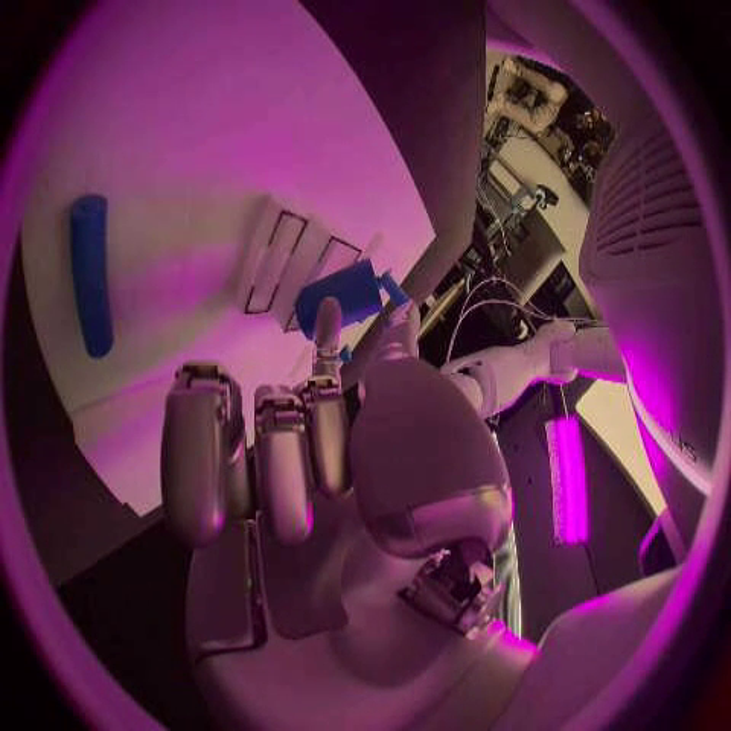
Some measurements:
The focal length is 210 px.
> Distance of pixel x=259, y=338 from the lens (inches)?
6.1 inches
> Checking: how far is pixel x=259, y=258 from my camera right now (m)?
0.093 metres
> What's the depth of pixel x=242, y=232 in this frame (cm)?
8.5 centimetres
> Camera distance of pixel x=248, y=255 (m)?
0.096 metres
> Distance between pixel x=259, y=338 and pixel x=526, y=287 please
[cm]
146.6 centimetres
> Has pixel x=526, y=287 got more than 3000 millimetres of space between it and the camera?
Nope
